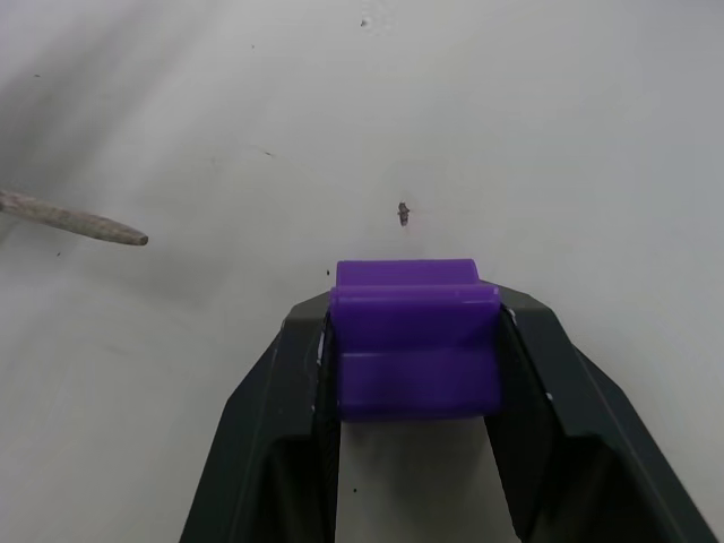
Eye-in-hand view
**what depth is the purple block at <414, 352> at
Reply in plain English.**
Somewhere near 3.1 in.

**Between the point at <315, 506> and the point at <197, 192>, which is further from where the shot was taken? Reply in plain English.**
The point at <197, 192> sits farther back.

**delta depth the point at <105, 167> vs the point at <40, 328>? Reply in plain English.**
The point at <105, 167> sits 0.9 in further back.

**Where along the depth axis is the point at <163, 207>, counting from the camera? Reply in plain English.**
Approximately 4.8 in.

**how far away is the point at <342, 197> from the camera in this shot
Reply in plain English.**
4.8 in from the camera.

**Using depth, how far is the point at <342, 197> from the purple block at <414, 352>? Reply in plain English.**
I get 2.2 in.

